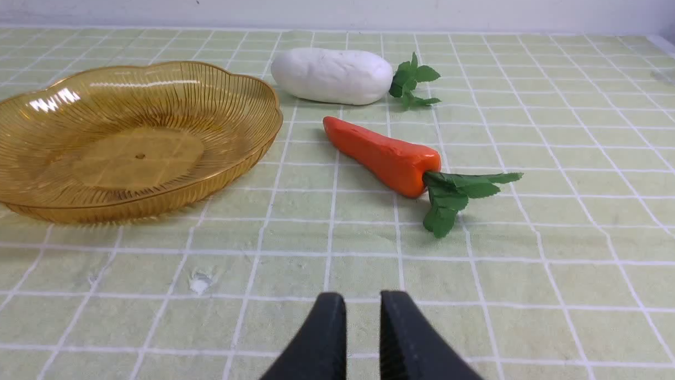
estimated depth of the carrot at <384, 156> - 39.2 cm
the spot at <495, 22> z distance from camera - 72.5 cm
Euclidean distance the spot at <362, 177> to the carrot at <384, 156> - 3.2 cm
depth of the spot at <471, 326> - 28.7 cm
sensor-to-spot at <621, 326> distance - 28.6 cm
range to the spot at <362, 177> - 41.5 cm
deeper object, the spot at <293, 62> vs the spot at <157, 362> - the spot at <293, 62>
the spot at <131, 368> z-depth - 26.6 cm
